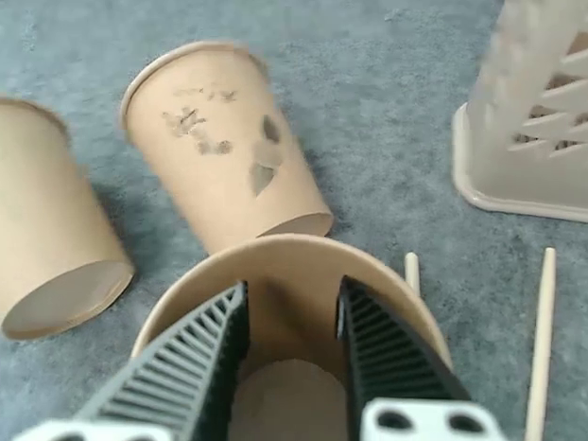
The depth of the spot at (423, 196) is 8.8 in.
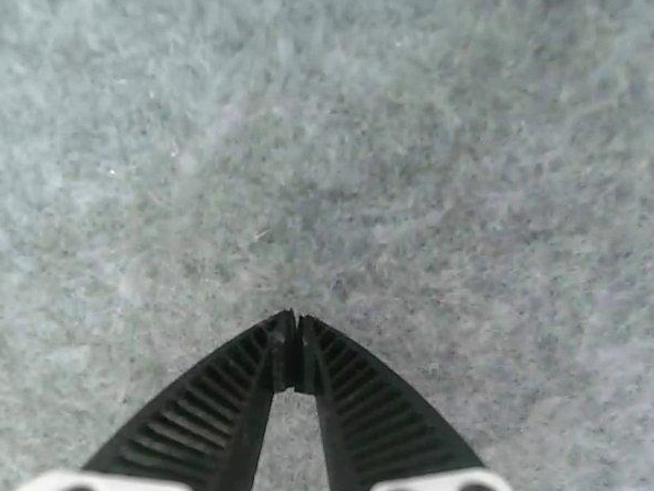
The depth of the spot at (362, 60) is 4.5 in.
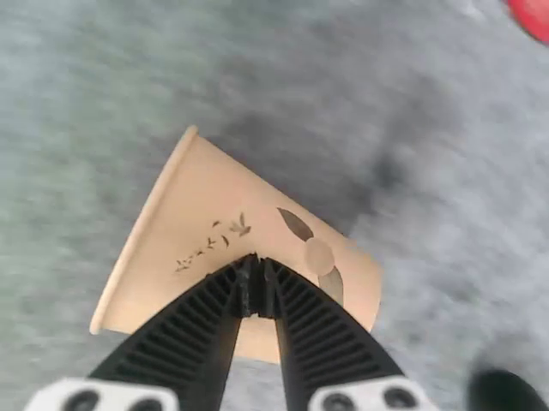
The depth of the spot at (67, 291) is 6.9 in.
